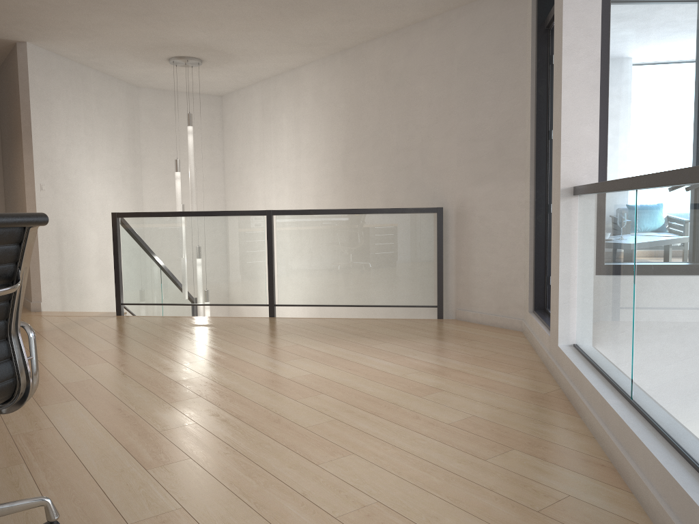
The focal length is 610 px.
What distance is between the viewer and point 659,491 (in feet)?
6.14

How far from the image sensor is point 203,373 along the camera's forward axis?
3.72 metres

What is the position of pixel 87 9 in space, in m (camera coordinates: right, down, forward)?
(-2.20, -2.12, 5.09)

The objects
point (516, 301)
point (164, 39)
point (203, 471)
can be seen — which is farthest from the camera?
point (164, 39)

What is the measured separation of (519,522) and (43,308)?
5695mm

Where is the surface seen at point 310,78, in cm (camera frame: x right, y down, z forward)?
(-45, -214, 703)

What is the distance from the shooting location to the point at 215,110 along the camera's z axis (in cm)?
890

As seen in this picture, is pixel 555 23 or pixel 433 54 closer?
pixel 555 23

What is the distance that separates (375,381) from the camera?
3486 mm

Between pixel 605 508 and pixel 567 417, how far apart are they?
881 mm

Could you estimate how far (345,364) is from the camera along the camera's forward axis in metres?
3.90

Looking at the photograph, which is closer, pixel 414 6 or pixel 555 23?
pixel 555 23

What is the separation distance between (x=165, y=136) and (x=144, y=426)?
641 centimetres

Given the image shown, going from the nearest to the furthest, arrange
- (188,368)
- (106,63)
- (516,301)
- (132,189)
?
(188,368) → (516,301) → (106,63) → (132,189)

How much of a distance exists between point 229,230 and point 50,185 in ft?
7.15

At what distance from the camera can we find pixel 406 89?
5.75 m

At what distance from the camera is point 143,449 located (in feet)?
8.33

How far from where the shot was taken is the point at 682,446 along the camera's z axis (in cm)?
192

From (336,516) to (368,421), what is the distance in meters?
0.89

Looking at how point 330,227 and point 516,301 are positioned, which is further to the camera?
point 330,227

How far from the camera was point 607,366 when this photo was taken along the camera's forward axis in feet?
9.09

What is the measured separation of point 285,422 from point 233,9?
3.77m

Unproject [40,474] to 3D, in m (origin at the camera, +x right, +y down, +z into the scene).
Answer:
(-1.18, 0.81, 2.31)
